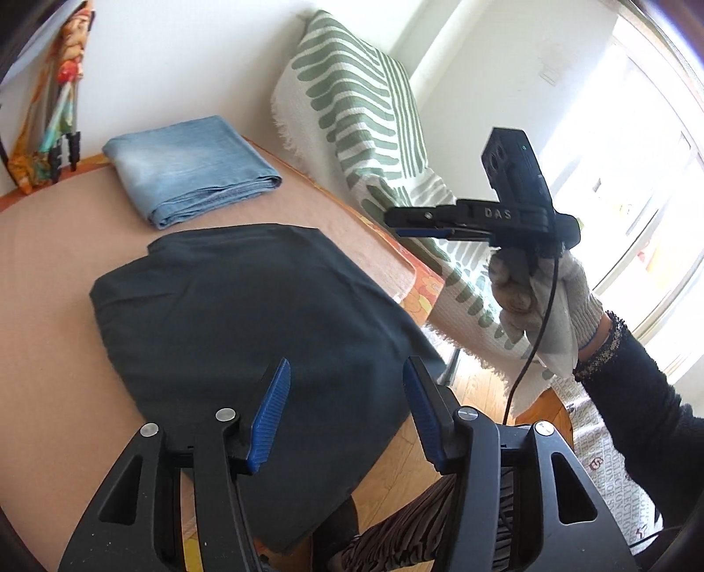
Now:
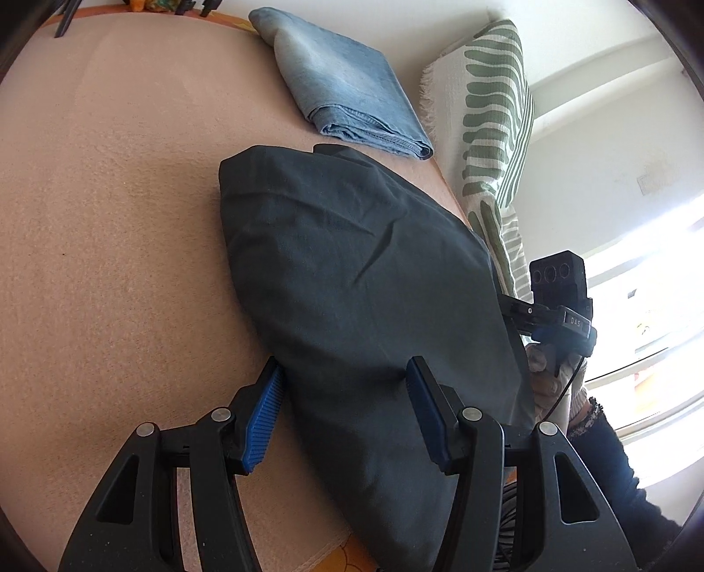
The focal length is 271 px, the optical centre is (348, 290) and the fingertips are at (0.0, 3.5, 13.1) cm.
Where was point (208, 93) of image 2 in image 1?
[81, 245]
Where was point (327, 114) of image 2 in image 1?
[157, 214]
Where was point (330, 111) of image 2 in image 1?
[158, 212]
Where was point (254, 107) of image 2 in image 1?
[110, 237]
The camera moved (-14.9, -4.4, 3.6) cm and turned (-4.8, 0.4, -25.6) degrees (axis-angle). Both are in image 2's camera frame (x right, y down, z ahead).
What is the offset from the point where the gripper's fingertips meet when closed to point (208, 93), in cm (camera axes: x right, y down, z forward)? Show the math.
Same point in image 1: (81, 245)
Lens distortion: too large to triangulate
Estimated depth ≈ 15.1 cm
Right of the camera ≈ -11.1 cm
Down from the camera ≈ -15.6 cm
From the fingertips = (right, down, depth) - fingertips = (-11.1, -15.6, 15.1) - (0.0, 3.5, 13.1) = (-11.1, -19.1, 2.0) cm
Between the fingers? no
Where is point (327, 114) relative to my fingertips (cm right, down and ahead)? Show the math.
Same point in image 1: (157, 214)
Lens distortion: too large to triangulate
Estimated depth ≈ 20.9 cm
Right of the camera ≈ -1.9 cm
Down from the camera ≈ -16.1 cm
From the fingertips = (right, down, depth) - fingertips = (-1.9, -16.1, 20.9) - (0.0, 3.5, 13.1) = (-1.9, -19.6, 7.8) cm
Between the fingers? no
